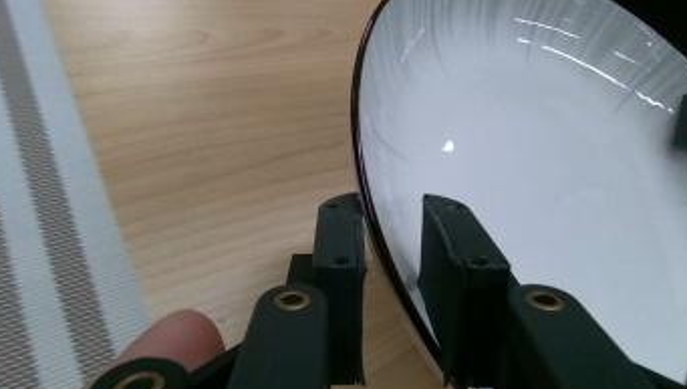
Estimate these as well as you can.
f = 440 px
### Could you work out the distance between the spot at (252, 5) and the spot at (470, 305) in m?
0.282

### What is the direct line distance between the spot at (277, 140) and the spot at (23, 315) in m?
0.137

### Find the distance between the spot at (252, 5) and the camera. Report lengths in m.
0.300

### What is the depth value of the spot at (182, 172) in m?
0.210

### Say whether the spot at (468, 263) is located less than 0.04 meters from the camera that shot this. (yes/no)
No.

### How distant is the spot at (117, 244) from the spot at (182, 172) in m?
0.046

